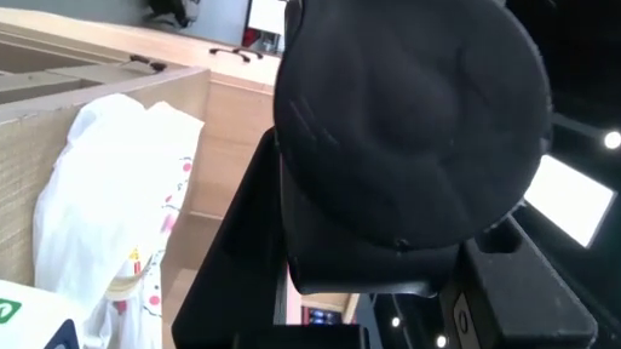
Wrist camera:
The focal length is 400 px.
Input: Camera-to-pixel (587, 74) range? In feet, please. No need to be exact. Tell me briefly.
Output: Pixel (587, 74) has a depth from the camera of 13 ft.
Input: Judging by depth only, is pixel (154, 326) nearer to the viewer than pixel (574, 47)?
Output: yes
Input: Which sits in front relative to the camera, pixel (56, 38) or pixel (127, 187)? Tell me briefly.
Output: Comparing pixel (56, 38) with pixel (127, 187), the nearer to the camera is pixel (127, 187).
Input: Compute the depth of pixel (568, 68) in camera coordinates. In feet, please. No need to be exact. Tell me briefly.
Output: Pixel (568, 68) appears at a camera distance of 14 ft.
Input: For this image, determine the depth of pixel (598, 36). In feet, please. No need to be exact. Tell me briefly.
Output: From the lens, pixel (598, 36) is about 12 ft away.
